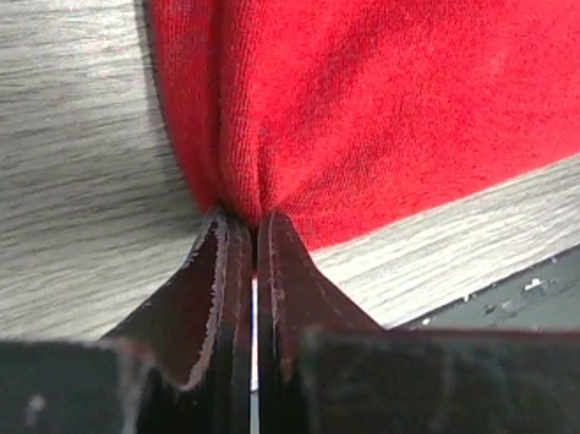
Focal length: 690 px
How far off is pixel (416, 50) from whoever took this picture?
15.7 cm
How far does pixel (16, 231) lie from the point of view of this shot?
12.5 cm
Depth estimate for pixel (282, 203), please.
15.1 cm
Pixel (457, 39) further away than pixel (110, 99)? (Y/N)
Y
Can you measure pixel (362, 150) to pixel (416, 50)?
2.6 cm
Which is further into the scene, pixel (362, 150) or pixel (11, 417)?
pixel (362, 150)
